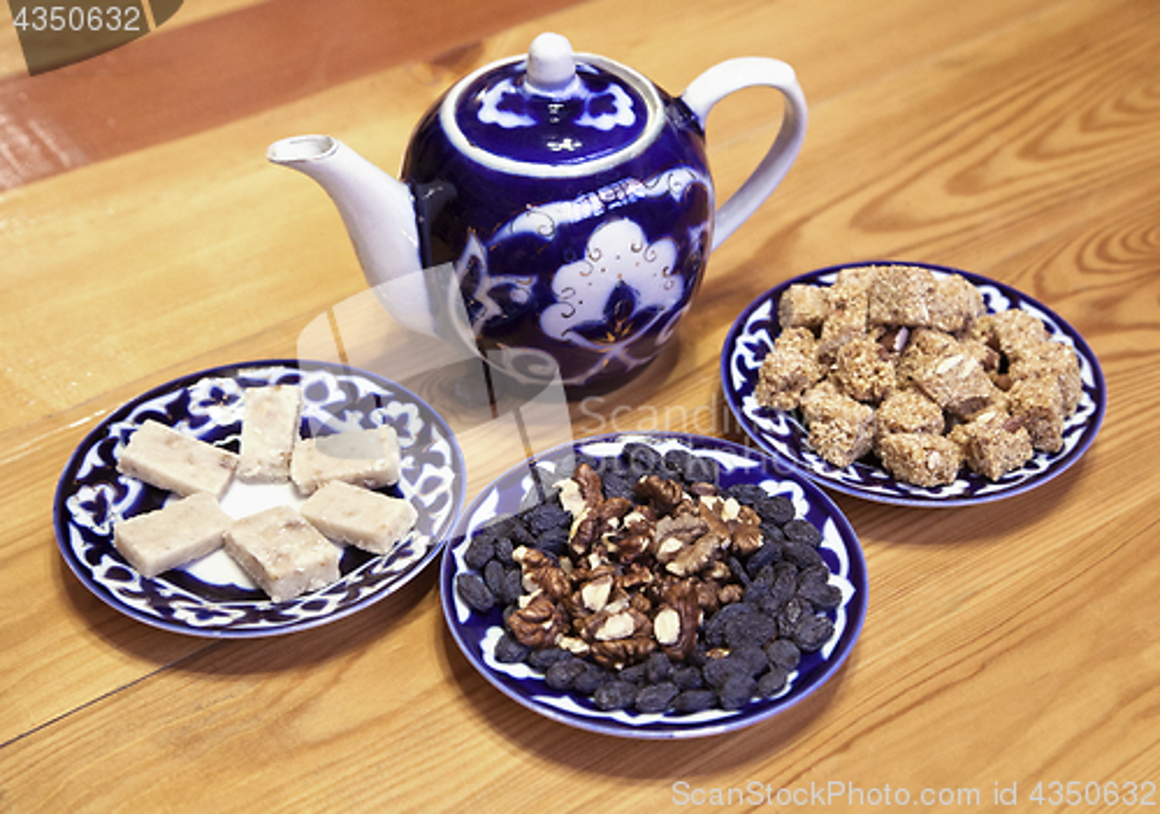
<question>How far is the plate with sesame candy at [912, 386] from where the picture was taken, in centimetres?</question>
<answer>approximately 65.3 centimetres</answer>
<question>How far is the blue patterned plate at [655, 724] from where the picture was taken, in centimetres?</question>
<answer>approximately 53.7 centimetres</answer>
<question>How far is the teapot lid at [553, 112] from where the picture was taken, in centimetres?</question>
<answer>approximately 60.2 centimetres</answer>
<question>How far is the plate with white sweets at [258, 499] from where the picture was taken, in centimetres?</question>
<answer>approximately 63.2 centimetres</answer>
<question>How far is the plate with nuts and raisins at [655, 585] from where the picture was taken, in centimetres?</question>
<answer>approximately 58.0 centimetres</answer>
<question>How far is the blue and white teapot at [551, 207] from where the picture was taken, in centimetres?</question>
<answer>approximately 59.2 centimetres</answer>
